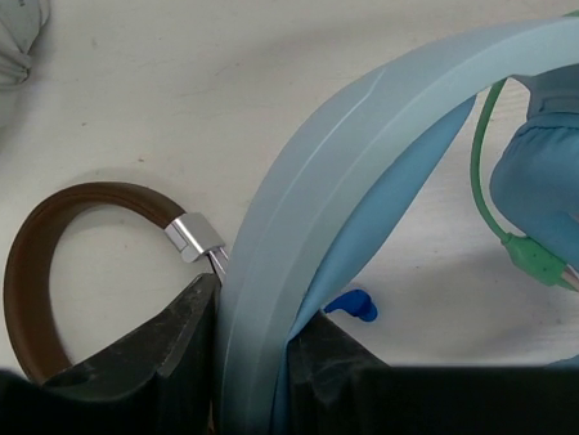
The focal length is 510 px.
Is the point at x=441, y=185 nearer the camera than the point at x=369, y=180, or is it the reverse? point at x=369, y=180
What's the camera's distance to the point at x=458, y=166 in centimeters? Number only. 29.5
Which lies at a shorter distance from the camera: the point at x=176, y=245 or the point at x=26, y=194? point at x=176, y=245
